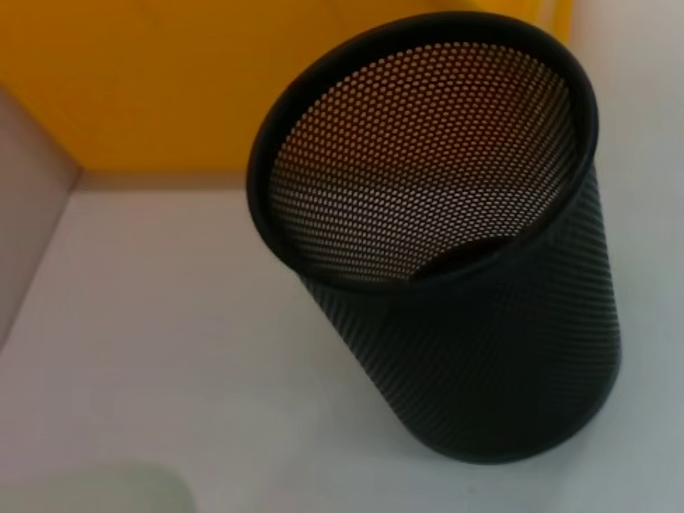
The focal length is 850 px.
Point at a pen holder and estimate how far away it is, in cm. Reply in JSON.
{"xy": [422, 184], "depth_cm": 26.0}
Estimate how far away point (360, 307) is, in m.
0.186
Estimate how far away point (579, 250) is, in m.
0.198
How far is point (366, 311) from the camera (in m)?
0.188
